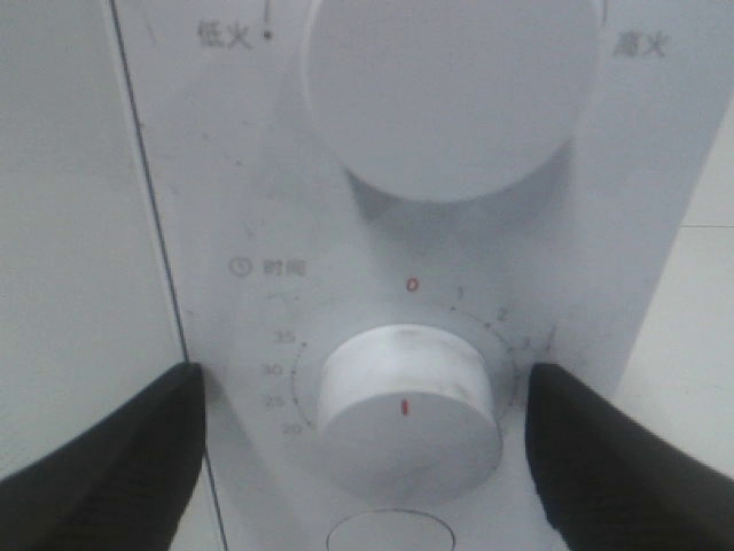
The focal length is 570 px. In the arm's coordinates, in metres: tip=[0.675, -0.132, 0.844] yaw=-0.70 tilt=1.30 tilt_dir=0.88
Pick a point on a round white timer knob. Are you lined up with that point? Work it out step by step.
Round white timer knob: at (408, 433)
Spot straight below the gripper: (367, 403)
Offset right in the image ≈ 0.007 m
Offset up in the image ≈ -0.011 m
Image right, in the arm's axes = (cos(yaw), sin(yaw)) = (cos(-0.70), sin(-0.70)) = (0.765, -0.644)
Image up, in the arm's axes = (-sin(yaw), cos(yaw)) = (0.644, 0.765)
Move = offset right × image right + offset up × image up = 0.007 × (0.765, -0.644) + (-0.011) × (0.644, 0.765) = (-0.002, -0.013) m
New position = tip + move = (0.675, -0.132) + (-0.002, -0.013) = (0.673, -0.145) m
Length of the move = √((-0.002)² + (-0.013)²) = 0.013 m
Lined up (within 0.02 m)? 0.013 < 0.02, so yes
